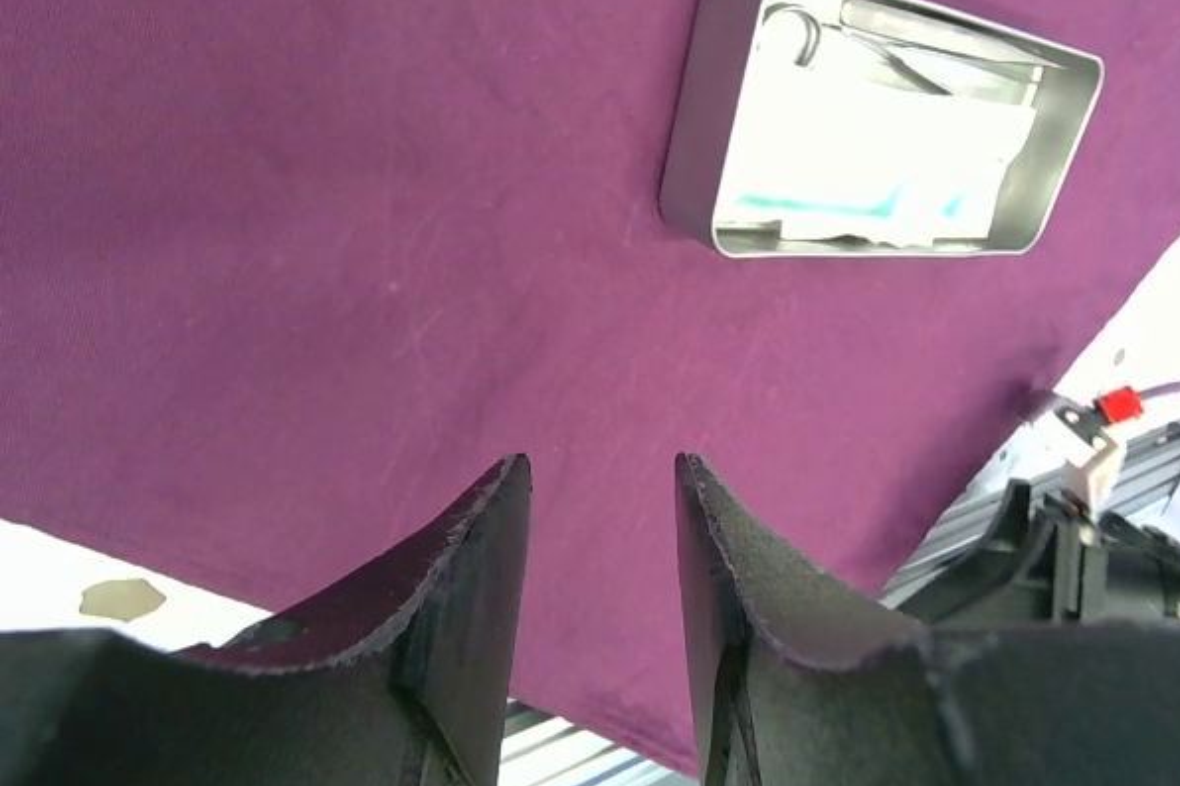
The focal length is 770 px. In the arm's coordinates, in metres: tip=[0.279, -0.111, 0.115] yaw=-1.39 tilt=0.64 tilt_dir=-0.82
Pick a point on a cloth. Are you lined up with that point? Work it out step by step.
Cloth: pixel (341, 252)
Spot straight below the gripper: (428, 269)
Offset right in the picture ≈ -0.024 m
Offset up in the picture ≈ 0.010 m
Picture right, in the arm's axes = (cos(yaw), sin(yaw)) = (cos(-1.39), sin(-1.39)) = (0.180, -0.984)
Picture up, in the arm's axes = (-sin(yaw), cos(yaw)) = (0.984, 0.180)
Move = offset right × picture right + offset up × picture up = -0.024 × (0.180, -0.984) + 0.010 × (0.984, 0.180) = (0.006, 0.025) m
New position = tip + move = (0.279, -0.111) + (0.006, 0.025) = (0.285, -0.086) m
Distance to move = √(0.006² + 0.025²) = 0.026 m
Lined up (within 0.02 m)? 0.026 ≥ 0.02, so no
